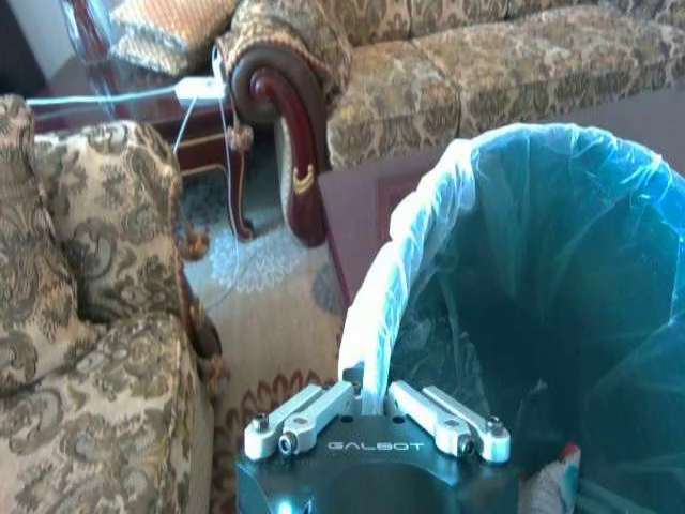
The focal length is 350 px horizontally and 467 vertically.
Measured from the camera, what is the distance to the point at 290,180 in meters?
1.329

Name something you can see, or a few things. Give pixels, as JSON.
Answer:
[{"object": "bin", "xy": [407, 257]}]

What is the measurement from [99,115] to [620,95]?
203.9cm

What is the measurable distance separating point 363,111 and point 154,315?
0.859 meters

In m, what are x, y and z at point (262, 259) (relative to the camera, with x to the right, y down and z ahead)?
(-0.362, 0.001, 1.454)

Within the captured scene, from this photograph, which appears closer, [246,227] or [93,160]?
[93,160]

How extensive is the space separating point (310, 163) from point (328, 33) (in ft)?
1.210

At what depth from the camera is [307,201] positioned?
133.8cm

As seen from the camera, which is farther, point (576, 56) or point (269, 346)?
point (576, 56)

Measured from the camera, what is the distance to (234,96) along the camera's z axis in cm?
116.1

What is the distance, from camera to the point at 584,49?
4.680 feet

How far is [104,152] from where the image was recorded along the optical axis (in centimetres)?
73.1

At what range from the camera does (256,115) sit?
120.9 cm

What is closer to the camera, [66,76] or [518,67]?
[518,67]

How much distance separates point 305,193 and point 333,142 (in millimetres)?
175

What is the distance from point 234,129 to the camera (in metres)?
1.228

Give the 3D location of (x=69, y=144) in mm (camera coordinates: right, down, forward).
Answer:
(-596, -183, 728)

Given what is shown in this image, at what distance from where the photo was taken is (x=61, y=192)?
69.1 centimetres
